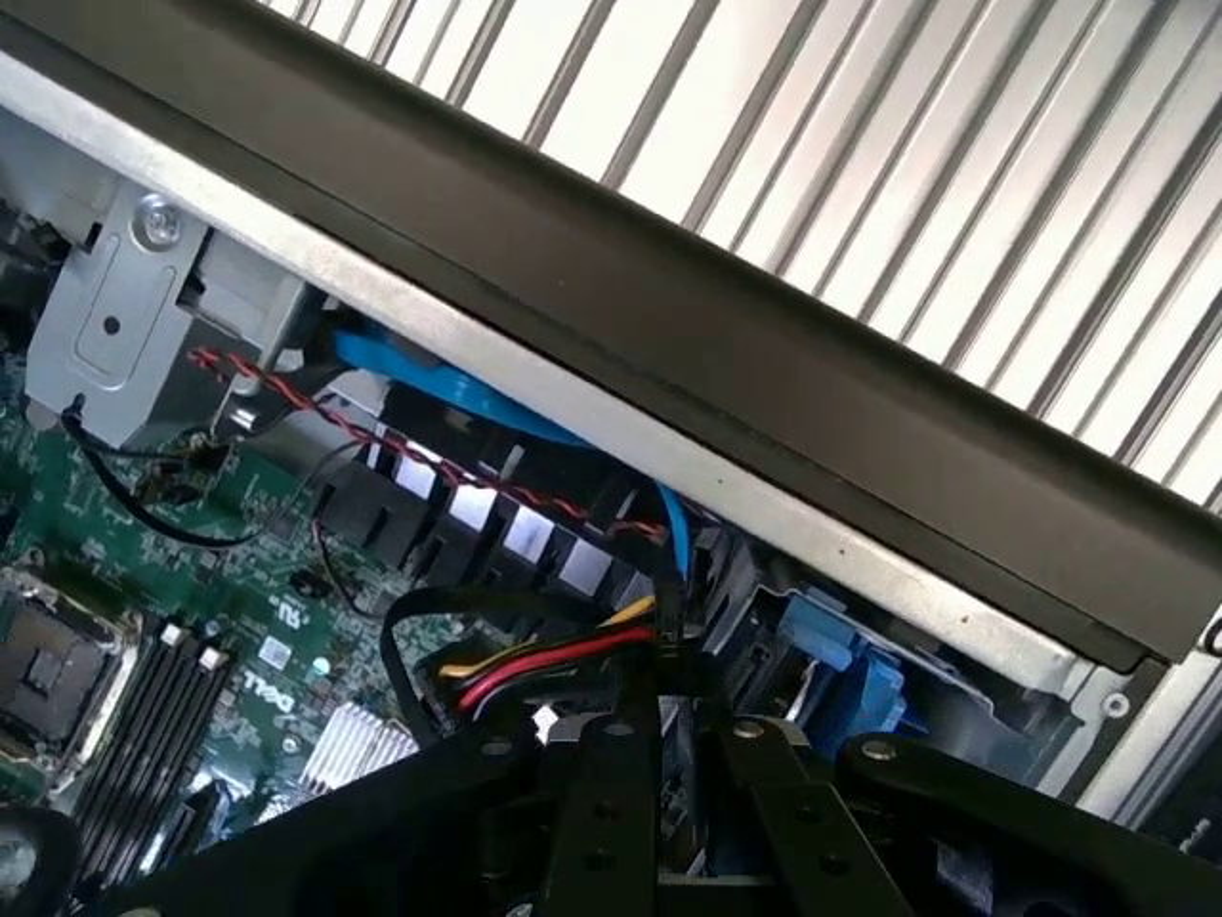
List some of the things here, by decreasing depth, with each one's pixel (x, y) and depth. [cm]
black RAM slot: [138, 778], 35.1 cm
green circuit board: [296, 656], 33.9 cm
silver heat sink: [354, 744], 33.1 cm
ribbed metal panel: [1024, 195], 30.3 cm
black cable: [71, 423], 27.2 cm
silver metal bracket: [113, 333], 24.8 cm
blue plastic latch: [869, 696], 19.0 cm
blue flat cable: [377, 354], 18.1 cm
blue plastic latch: [808, 621], 17.0 cm

